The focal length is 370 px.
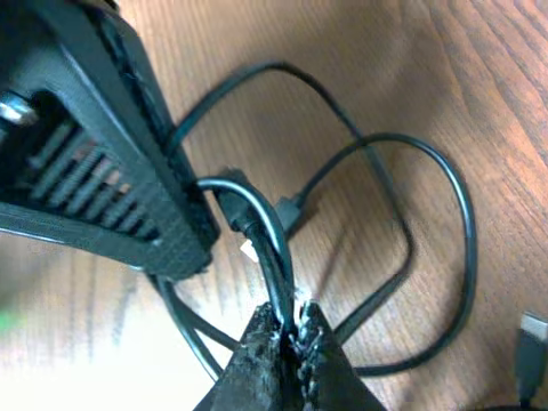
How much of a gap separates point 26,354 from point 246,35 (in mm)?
267

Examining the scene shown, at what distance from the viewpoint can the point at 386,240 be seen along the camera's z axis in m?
0.196

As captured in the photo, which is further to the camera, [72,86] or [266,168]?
[266,168]

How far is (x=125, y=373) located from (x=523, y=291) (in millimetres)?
214

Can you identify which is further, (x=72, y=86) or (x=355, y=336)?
(x=355, y=336)

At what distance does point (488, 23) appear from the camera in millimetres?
224

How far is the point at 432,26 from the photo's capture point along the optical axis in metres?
0.235

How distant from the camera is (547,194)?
7.11 inches

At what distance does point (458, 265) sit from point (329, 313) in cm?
6.9

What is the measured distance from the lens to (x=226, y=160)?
0.802 feet

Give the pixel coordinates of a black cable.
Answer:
(268, 247)

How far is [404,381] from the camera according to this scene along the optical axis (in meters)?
0.170

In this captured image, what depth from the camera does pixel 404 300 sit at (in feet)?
0.599

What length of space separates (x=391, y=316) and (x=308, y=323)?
11.7cm

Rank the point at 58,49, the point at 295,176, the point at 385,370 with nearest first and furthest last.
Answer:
the point at 58,49 → the point at 385,370 → the point at 295,176

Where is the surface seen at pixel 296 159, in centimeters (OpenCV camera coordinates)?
(1.4, -2.9, 22.9)

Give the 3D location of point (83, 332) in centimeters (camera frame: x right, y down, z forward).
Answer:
(-11.8, 7.9, 23.2)

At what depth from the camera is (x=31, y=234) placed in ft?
0.336
